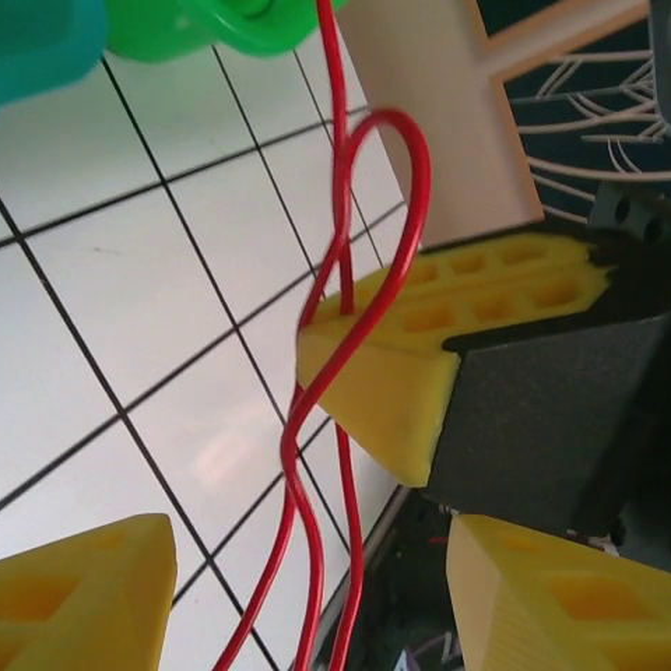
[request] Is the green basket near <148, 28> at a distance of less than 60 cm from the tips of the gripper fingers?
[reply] yes
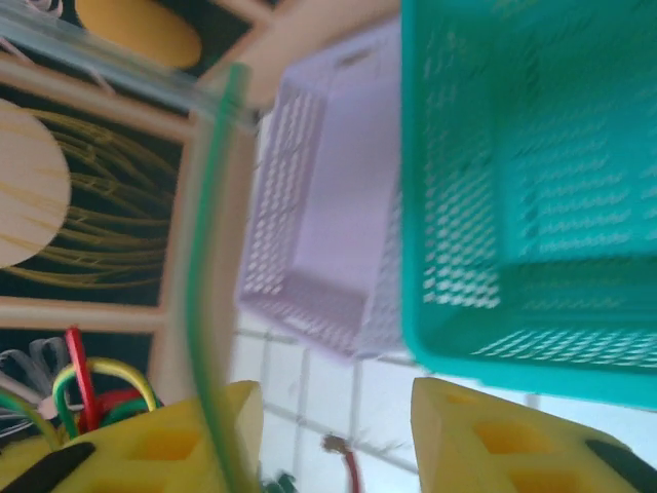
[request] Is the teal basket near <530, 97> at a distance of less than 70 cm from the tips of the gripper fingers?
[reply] yes
